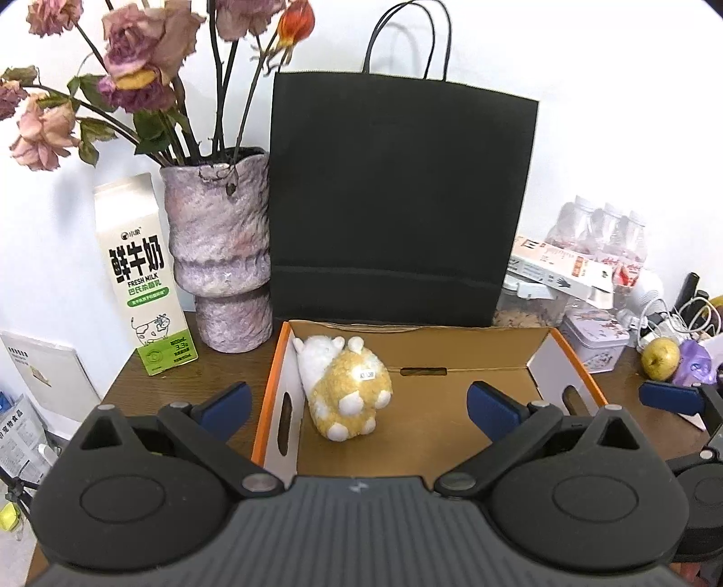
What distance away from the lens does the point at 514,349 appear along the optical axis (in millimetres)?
393

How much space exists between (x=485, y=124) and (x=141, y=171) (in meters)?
0.451

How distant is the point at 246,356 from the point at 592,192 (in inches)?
21.54

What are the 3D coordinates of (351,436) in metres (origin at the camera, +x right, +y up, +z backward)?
(-0.008, -0.127, -0.300)

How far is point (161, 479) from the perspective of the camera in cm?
5.3

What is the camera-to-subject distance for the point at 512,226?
0.311 meters

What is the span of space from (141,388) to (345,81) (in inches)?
16.00

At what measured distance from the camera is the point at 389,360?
394 mm

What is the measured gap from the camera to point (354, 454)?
300mm

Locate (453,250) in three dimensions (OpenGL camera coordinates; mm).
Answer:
(95, 53, -333)

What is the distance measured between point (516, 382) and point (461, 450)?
0.452 feet

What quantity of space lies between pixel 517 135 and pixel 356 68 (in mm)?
206

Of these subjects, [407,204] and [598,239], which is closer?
[407,204]

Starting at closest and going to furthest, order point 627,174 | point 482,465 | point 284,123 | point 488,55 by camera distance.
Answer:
point 482,465 < point 284,123 < point 488,55 < point 627,174

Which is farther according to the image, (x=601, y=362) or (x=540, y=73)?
(x=601, y=362)

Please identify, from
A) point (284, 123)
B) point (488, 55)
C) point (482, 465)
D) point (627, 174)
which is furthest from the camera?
point (627, 174)

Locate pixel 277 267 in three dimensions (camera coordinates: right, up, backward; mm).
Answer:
(-88, 36, -350)

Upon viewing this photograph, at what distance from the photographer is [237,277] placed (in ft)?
1.132

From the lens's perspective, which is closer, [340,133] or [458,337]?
[340,133]

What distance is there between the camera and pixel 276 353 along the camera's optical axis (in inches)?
12.30

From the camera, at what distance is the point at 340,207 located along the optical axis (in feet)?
1.041

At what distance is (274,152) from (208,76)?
0.188m

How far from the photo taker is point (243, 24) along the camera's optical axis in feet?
0.562
